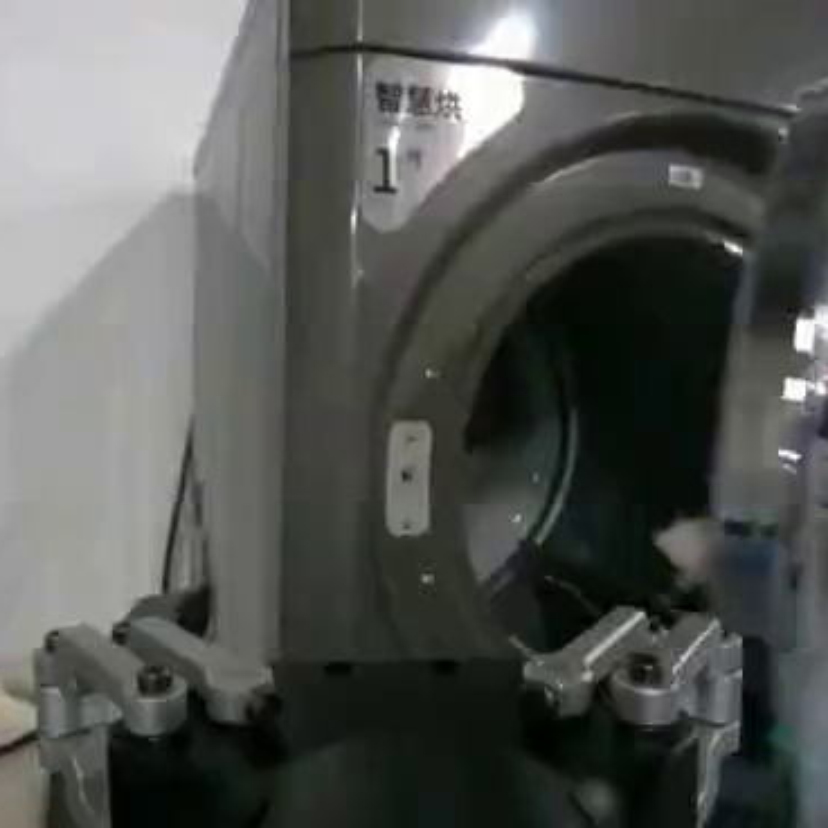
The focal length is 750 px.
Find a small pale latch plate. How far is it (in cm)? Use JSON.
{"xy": [408, 478], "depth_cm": 56.5}
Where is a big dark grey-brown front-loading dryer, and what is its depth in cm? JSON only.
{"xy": [304, 338], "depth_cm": 54.7}
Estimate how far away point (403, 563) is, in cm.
55.8
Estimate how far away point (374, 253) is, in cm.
55.3
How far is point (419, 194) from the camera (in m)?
0.560
